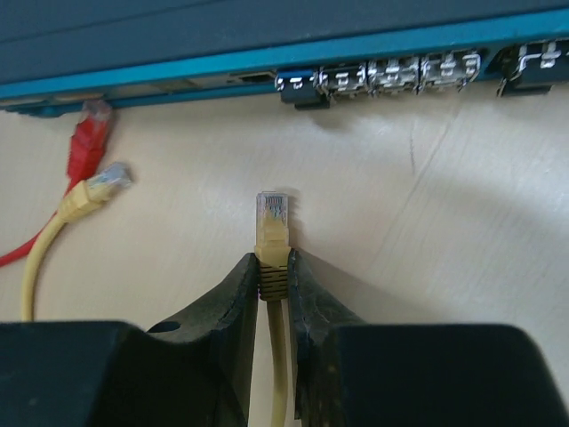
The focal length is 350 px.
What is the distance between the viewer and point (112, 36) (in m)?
0.123

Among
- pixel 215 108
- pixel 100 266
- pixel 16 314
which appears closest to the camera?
pixel 215 108

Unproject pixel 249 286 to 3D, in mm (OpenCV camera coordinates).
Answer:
(-11, 21, 107)

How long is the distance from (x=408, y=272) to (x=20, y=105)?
19.1 centimetres

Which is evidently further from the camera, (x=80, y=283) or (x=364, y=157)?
(x=80, y=283)

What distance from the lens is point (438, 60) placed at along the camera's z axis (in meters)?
0.100

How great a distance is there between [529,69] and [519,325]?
0.089 metres

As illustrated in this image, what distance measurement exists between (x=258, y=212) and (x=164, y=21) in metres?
0.074

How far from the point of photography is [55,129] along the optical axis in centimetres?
19.0

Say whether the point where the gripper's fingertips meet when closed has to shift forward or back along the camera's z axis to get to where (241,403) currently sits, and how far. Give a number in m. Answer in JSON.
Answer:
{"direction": "back", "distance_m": 0.063}

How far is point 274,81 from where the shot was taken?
128mm

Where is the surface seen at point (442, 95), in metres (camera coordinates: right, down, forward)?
(0.057, -0.044, 0.129)

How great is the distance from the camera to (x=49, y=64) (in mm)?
133

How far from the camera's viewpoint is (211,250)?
166 millimetres

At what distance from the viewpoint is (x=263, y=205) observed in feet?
0.462

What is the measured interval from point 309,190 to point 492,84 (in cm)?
7.7

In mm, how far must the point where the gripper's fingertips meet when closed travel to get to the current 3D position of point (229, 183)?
41

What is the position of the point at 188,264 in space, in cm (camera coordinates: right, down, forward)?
(-4.7, 2.4, 17.1)

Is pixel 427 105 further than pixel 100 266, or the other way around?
pixel 100 266

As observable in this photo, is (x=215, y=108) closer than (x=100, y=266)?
Yes

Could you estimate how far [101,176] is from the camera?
17.8 cm

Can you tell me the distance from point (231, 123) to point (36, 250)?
138 millimetres

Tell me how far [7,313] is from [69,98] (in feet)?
0.504

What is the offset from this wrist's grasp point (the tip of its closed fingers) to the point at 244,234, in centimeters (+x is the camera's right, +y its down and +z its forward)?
(-1.3, -1.1, 1.0)

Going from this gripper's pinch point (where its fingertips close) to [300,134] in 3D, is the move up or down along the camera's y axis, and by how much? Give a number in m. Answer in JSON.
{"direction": "up", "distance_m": 0.053}

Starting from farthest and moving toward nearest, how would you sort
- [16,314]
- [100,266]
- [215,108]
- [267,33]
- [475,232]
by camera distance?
[16,314], [100,266], [215,108], [475,232], [267,33]

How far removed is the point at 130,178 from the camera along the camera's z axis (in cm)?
17.7
